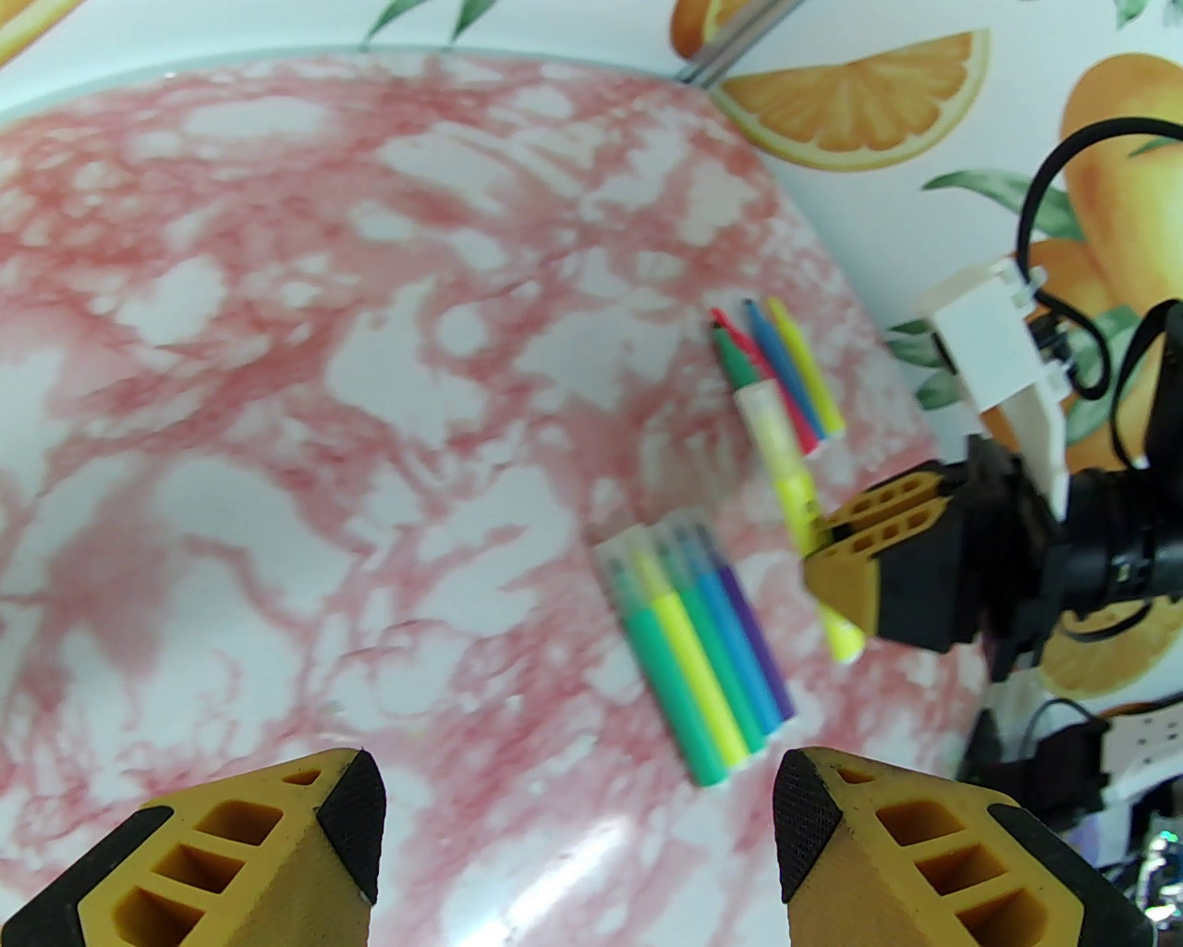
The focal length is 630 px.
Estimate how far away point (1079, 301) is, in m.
0.45
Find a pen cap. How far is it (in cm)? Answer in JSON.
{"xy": [762, 409], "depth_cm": 22.4}
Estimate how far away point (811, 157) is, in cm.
59.3
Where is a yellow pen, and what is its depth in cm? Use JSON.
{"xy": [667, 607], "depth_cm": 28.2}
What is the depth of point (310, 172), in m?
0.27
